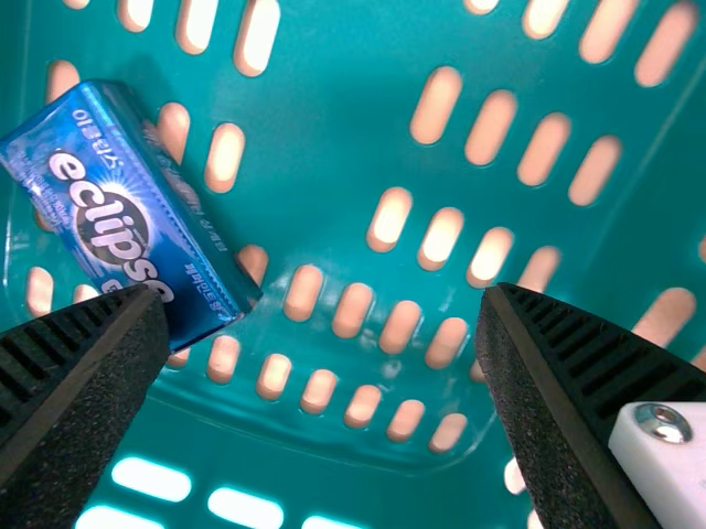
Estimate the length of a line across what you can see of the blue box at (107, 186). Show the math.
True size: about 7.7 cm
Edge pixels: (49, 105), (212, 332)
Size in the image = sqrt((212 - 49)^2 + (332 - 105)^2) = 279 px
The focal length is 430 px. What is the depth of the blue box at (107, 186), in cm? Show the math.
Distance from the camera = focal length * true size / size in the image = 430 * 7.7 / 279 = 11.9 cm
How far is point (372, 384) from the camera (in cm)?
16.4
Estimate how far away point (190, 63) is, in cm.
12.9
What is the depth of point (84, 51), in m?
0.13
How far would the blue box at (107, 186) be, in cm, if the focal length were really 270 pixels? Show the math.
Distance from the camera = focal length * true size / size in the image = 270 * 7.7 / 279 = 7.5 cm
